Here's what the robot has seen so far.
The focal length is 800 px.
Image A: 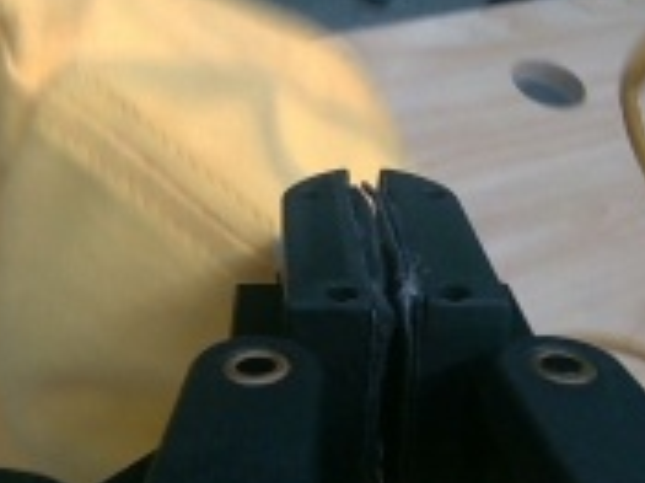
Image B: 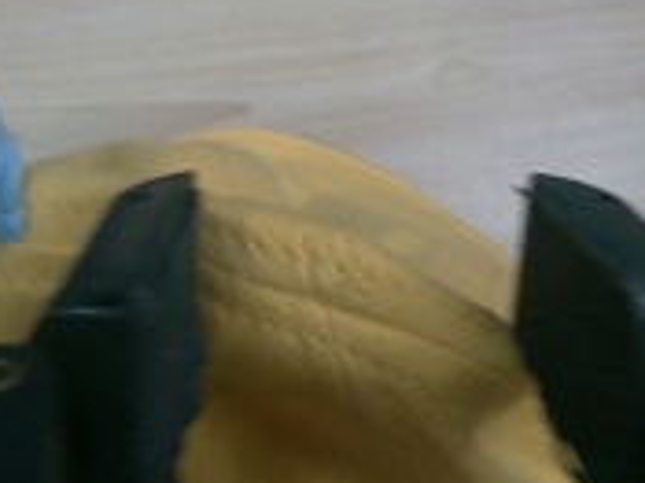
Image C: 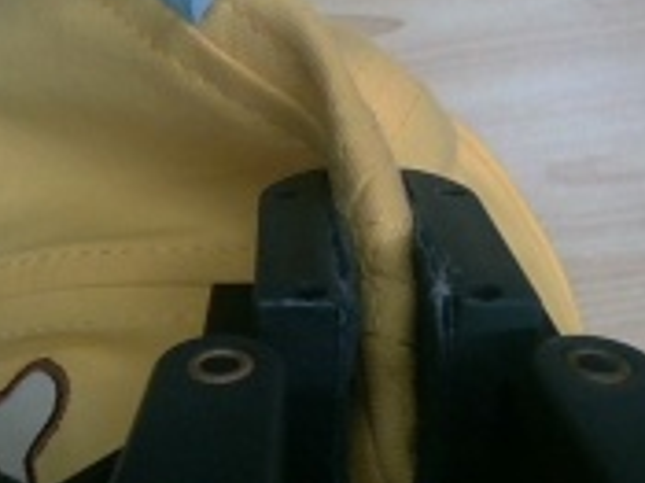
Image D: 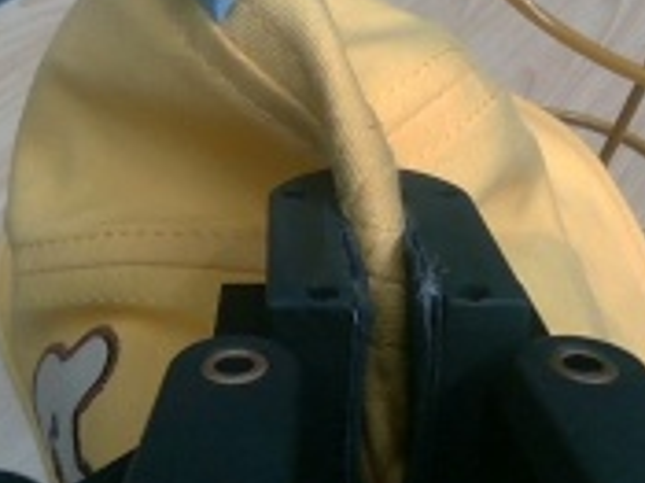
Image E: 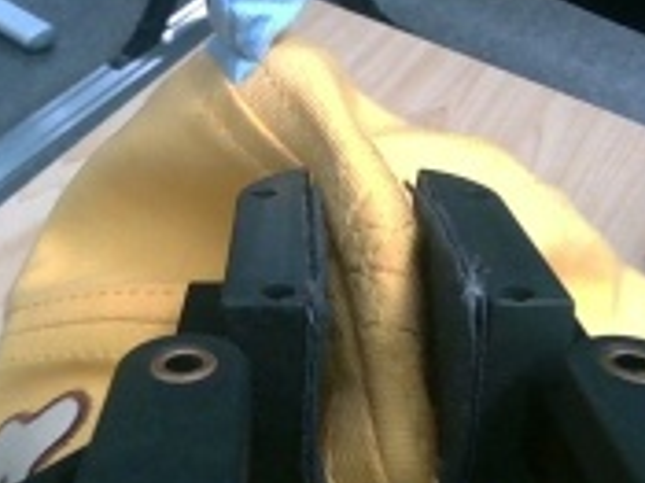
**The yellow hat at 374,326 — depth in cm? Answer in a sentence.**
The depth is 9.2 centimeters.

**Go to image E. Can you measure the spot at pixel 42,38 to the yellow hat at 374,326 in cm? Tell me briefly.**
About 162.2 centimeters.

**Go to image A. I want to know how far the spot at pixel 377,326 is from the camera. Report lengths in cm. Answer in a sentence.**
It's about 8.2 centimeters away.

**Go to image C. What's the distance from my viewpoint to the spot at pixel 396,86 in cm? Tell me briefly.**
Roughly 13.5 centimeters from the viewpoint.

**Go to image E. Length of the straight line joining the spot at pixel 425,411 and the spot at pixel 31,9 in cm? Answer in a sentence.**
They're about 177.3 centimeters apart.

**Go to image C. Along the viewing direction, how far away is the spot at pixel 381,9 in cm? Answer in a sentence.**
The camera is 24.3 centimeters from the spot at pixel 381,9.

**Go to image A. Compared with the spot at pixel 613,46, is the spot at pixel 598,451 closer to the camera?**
Yes.

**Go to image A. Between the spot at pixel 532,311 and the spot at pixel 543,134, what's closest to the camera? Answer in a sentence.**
The spot at pixel 532,311 sits closer.

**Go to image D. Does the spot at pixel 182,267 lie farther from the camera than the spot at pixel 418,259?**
Yes.

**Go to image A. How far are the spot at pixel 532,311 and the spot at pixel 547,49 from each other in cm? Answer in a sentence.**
I'd say 24.2 centimeters.

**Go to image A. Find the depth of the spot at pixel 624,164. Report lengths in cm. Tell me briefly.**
Approximately 49.6 centimeters.

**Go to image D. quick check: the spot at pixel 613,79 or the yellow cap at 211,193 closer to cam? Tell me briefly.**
The yellow cap at 211,193, by the look of it.

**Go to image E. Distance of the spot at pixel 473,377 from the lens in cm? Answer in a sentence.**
I'd estimate 8.0 centimeters.

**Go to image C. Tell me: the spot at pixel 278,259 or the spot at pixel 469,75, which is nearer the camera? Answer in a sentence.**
That's the spot at pixel 278,259.

